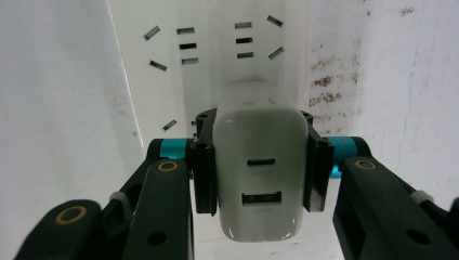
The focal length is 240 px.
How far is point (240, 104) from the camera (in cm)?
8.0
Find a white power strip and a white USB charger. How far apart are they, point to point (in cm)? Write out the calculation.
White power strip: pixel (217, 49), depth ≈ 10.5 cm
White USB charger: pixel (258, 173), depth ≈ 8.3 cm
Gap in the image plane ≈ 5.4 cm
Depth gap = 10.5 − 8.3 = 2.2 cm
Total distance = √(gap in the image plane² + depth gap²) = √(5.4² + 2.2²) = 5.8 cm
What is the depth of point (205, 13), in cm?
10.0
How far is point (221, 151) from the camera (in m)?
0.081
